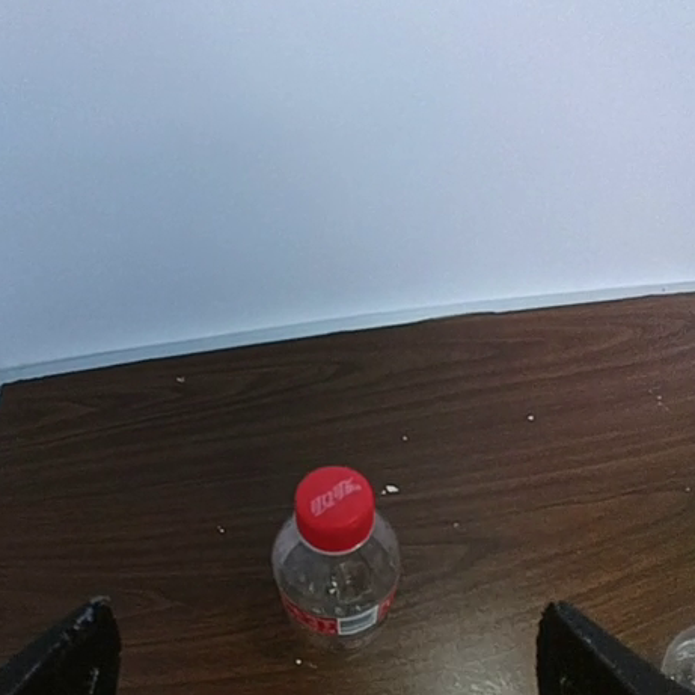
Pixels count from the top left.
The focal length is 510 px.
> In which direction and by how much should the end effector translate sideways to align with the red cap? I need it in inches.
Right 0.1 inches
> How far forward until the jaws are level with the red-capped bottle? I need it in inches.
Roughly 3.1 inches
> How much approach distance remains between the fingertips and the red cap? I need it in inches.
Roughly 3.4 inches
